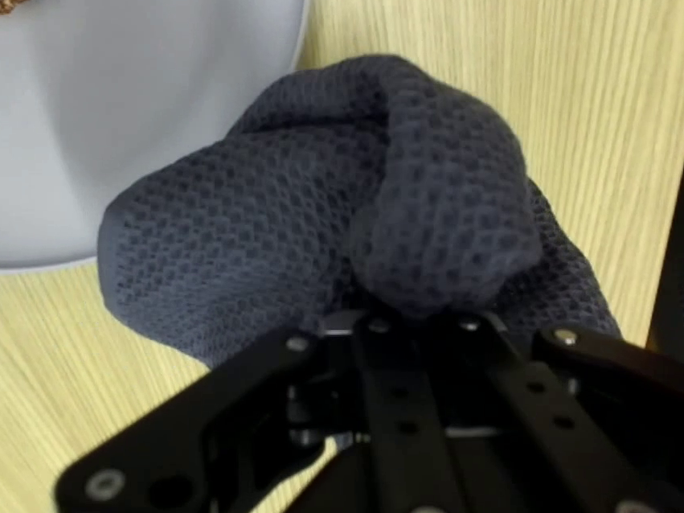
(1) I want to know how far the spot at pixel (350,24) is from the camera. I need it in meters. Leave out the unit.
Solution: 0.274
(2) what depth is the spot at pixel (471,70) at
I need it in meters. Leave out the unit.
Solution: 0.306
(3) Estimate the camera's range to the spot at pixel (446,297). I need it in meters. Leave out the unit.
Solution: 0.134
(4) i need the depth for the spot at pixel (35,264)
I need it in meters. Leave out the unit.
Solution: 0.277
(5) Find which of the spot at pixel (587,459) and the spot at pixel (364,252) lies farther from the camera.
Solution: spot at pixel (364,252)
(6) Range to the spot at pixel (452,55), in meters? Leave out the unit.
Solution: 0.299
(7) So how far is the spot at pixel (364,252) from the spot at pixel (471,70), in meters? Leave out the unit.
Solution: 0.204
